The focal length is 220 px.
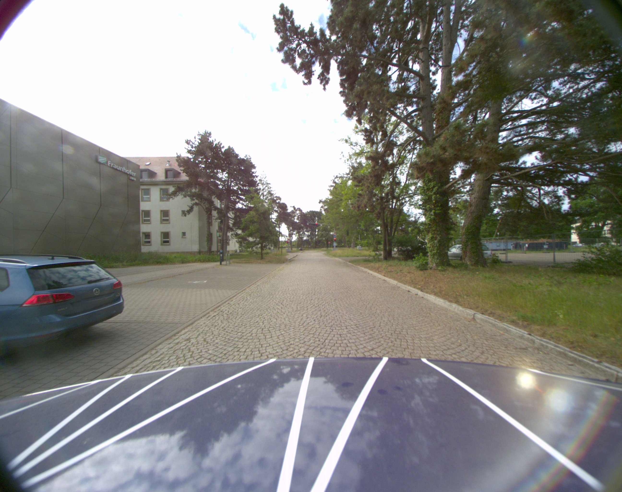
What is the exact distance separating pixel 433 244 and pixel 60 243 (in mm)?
23720

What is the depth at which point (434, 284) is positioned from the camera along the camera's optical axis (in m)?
7.50

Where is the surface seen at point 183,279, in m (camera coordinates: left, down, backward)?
(6.56, 1.60, -11.17)

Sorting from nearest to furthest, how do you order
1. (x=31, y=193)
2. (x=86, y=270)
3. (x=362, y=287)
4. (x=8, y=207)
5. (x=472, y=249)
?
(x=86, y=270)
(x=362, y=287)
(x=472, y=249)
(x=8, y=207)
(x=31, y=193)

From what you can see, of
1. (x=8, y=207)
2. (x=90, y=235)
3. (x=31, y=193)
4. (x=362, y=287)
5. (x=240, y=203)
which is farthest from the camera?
(x=240, y=203)

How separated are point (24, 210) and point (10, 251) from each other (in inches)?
101

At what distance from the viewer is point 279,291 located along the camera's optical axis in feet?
27.7

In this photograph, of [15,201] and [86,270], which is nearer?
[86,270]

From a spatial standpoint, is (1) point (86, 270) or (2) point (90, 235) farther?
(2) point (90, 235)

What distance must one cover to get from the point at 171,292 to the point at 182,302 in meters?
1.78

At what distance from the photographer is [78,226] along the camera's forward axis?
54.4ft

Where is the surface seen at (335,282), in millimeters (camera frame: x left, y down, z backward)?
(-1041, 1529, -9777)

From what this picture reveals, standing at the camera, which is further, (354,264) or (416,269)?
(354,264)

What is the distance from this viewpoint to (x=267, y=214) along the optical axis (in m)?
23.6

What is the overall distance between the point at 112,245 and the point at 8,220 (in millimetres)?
6780

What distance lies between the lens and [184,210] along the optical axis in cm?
3493

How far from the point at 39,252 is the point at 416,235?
2856cm

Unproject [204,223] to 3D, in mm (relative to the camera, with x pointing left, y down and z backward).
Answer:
(17868, -4188, -36213)

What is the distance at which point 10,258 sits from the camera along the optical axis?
1276 centimetres

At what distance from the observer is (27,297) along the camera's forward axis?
9.78 ft

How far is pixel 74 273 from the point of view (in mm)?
3792

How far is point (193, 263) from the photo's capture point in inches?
832

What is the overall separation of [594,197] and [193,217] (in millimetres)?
40205
